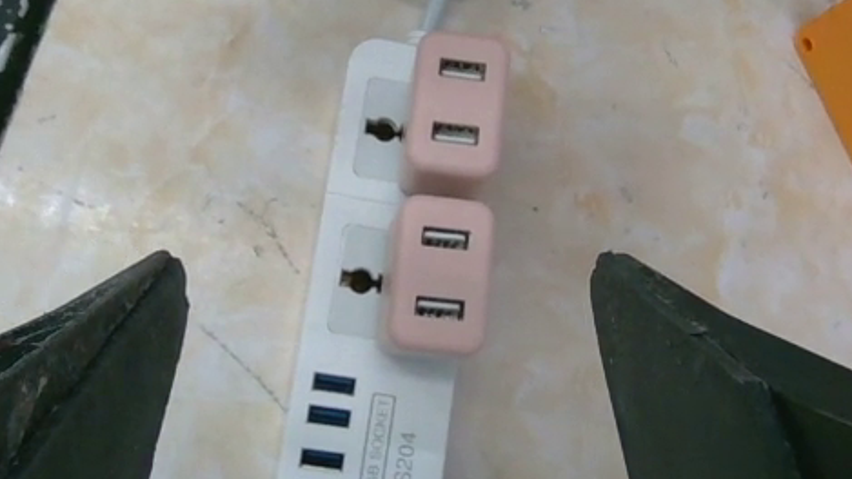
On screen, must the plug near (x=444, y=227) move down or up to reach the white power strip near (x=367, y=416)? Down
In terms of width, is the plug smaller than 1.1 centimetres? No
